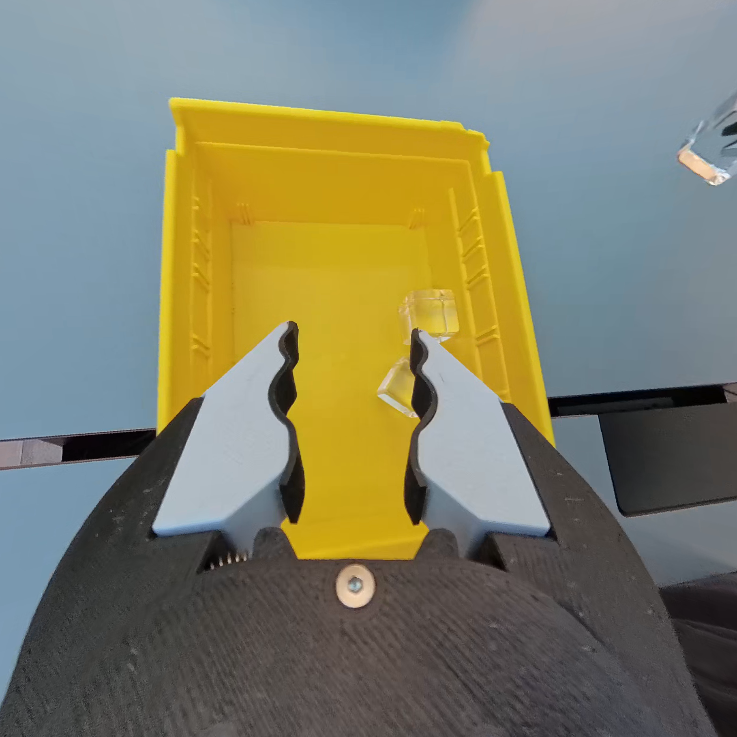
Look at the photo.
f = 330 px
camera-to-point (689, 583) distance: 12.4 inches
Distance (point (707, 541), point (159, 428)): 18.9 inches
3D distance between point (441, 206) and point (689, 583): 16.4 inches
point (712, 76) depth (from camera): 18.0 inches
